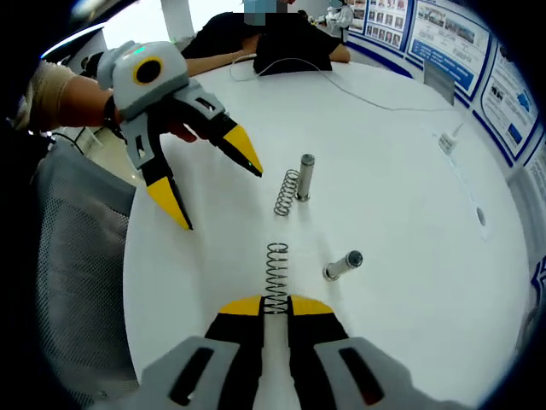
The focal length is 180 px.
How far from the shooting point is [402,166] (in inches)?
8.51

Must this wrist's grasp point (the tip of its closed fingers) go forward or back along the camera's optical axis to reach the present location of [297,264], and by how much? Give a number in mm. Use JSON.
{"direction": "forward", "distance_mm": 35}

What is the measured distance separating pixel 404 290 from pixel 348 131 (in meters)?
0.23

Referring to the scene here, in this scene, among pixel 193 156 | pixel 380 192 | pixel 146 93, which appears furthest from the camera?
pixel 193 156

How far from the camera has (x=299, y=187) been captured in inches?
6.89

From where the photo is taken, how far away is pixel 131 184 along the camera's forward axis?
0.21 meters

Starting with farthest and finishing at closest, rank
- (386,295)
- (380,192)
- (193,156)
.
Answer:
1. (193,156)
2. (380,192)
3. (386,295)

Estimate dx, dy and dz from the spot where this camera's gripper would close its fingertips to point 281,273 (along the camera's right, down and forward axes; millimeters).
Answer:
(0, -5, 31)

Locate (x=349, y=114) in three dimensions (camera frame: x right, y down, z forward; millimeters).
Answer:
(132, -176, 275)

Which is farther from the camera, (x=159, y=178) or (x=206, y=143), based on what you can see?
(x=206, y=143)

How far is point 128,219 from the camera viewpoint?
0.20 metres

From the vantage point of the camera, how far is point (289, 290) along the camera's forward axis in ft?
0.49

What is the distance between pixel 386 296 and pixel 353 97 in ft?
1.24

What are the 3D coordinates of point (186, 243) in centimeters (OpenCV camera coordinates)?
(-9.4, 3.4, 17.0)

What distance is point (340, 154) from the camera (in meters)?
0.22

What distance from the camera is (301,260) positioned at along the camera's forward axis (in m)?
0.16

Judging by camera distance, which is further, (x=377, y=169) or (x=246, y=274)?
(x=377, y=169)

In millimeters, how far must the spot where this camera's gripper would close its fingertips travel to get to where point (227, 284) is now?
56

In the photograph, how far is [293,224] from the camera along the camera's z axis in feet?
0.59

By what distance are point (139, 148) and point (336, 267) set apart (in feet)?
0.65

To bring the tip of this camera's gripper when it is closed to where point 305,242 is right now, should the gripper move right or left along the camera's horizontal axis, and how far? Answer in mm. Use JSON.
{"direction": "right", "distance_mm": 24}

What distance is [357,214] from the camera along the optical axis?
182 mm

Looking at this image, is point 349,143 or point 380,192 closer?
point 380,192

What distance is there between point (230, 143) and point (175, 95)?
8.5cm

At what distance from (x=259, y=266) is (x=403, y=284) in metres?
0.15

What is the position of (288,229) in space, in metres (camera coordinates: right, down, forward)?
(0.012, 0.018, 0.176)
